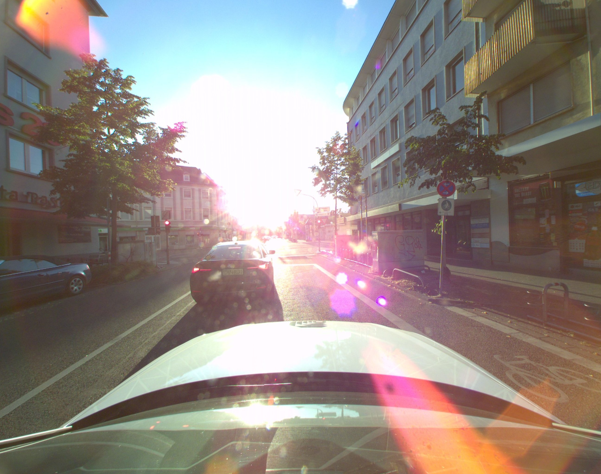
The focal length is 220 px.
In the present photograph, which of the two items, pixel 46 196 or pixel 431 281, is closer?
pixel 431 281

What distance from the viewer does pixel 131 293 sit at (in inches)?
270

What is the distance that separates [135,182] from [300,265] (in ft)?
27.5

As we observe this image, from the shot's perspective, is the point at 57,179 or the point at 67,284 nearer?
the point at 67,284

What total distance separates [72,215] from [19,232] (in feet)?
7.73

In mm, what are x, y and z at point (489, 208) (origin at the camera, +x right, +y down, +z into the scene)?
(7720, -1115, 9380)

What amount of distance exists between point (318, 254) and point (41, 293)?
49.9 feet

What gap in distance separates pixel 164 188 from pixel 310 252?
44.2 ft

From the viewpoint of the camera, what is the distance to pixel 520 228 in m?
8.30

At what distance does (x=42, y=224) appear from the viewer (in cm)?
872

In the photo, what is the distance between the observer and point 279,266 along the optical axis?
11786 millimetres

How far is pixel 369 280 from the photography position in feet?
25.3

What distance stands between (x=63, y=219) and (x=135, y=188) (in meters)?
4.08

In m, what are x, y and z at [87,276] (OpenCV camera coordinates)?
(-7.32, 1.35, 7.59)

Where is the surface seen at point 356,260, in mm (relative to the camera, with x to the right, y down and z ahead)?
(2984, 1375, 12883)

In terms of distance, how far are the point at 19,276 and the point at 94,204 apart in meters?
5.41

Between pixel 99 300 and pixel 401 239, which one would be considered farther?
pixel 401 239

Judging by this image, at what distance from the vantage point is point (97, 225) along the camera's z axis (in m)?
11.4

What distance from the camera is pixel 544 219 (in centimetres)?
756

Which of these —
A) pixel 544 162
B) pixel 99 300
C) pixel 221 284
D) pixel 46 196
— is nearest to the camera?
pixel 221 284

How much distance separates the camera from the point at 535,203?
7779 mm

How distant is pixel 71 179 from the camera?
927 cm

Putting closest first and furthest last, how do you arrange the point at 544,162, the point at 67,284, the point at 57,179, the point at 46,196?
the point at 67,284, the point at 544,162, the point at 57,179, the point at 46,196
